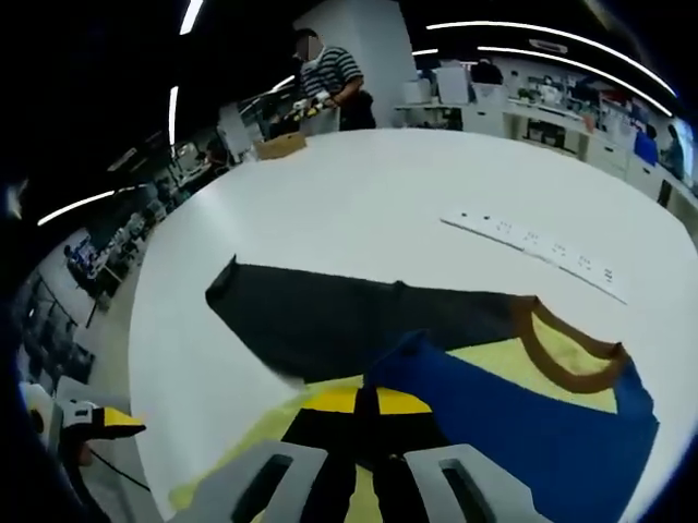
Q1. depth from camera for the cloth at (360, 404)
A1. 0.090 m.

Q2. Please report the distance between the lens and pixel (440, 246).
A2. 0.260 m.

Q3. What's the camera depth reading for pixel (216, 239)?
A3. 0.453 m.

Q4. The white strip at (534, 248) is how far from the camera?
A4. 0.219 m.

